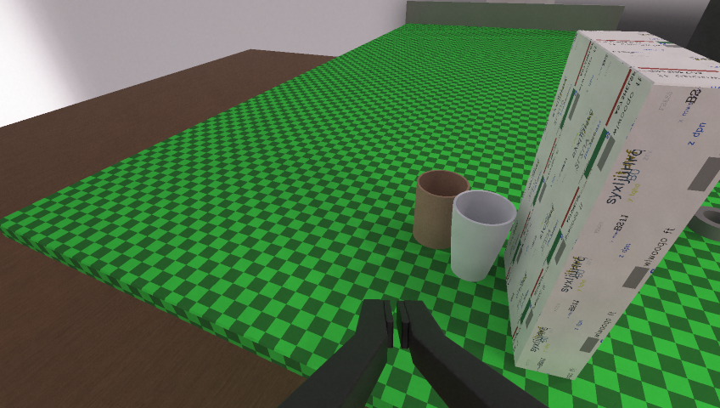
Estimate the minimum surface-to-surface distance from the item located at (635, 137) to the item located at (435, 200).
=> approximately 6 cm
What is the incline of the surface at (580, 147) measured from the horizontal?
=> approximately 90 deg
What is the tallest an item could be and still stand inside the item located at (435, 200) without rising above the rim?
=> approximately 8 cm
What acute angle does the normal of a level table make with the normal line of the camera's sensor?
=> approximately 54 deg
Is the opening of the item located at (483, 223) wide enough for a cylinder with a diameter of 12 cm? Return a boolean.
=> false
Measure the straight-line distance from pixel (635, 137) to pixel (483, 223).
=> approximately 16 cm
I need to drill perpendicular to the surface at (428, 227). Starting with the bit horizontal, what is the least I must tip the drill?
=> approximately 1 deg
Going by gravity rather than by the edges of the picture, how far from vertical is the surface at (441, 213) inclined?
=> approximately 1 deg
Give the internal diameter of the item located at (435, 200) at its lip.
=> approximately 6 cm
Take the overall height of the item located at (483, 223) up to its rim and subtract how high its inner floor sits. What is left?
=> approximately 8 cm
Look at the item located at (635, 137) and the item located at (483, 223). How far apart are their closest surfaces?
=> approximately 1 cm
